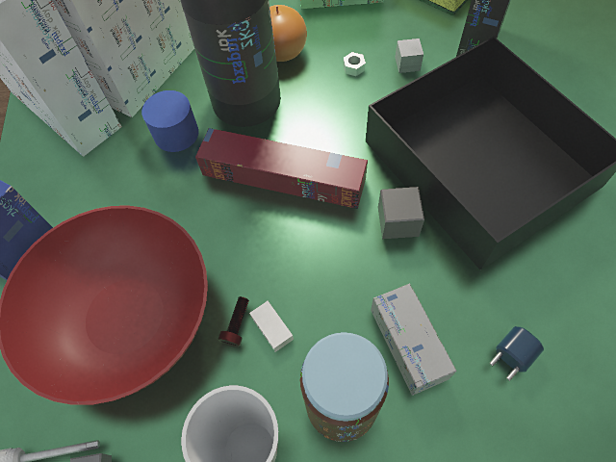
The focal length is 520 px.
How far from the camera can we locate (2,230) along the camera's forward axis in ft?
1.638

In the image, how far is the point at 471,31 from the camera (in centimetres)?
62.3

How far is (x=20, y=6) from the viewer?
1.547ft

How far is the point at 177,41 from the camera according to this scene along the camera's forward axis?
0.674 metres

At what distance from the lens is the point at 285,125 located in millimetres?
645

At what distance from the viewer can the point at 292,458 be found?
1.541ft

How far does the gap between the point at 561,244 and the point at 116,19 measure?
534 millimetres

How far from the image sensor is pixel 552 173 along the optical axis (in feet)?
1.948

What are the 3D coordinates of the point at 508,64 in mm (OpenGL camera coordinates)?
(234, 195, -612)

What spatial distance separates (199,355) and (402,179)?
0.953 ft

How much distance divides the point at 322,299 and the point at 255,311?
70mm

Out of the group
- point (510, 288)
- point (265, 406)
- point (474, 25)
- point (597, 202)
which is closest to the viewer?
point (265, 406)

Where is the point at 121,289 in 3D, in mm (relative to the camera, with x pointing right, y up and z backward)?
(-195, -61, -548)

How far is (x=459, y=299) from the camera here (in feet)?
1.746

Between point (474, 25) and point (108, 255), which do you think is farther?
point (474, 25)

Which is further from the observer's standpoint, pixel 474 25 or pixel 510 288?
pixel 474 25

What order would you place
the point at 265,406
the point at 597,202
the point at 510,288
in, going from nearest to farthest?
the point at 265,406 → the point at 510,288 → the point at 597,202

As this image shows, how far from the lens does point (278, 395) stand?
496 millimetres

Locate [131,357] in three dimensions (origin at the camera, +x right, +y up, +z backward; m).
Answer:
(-0.173, -0.124, -0.513)

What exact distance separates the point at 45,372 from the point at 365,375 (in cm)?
30.3

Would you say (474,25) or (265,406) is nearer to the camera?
(265,406)

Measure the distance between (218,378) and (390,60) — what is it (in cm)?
45.4

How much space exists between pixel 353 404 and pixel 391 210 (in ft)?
0.755
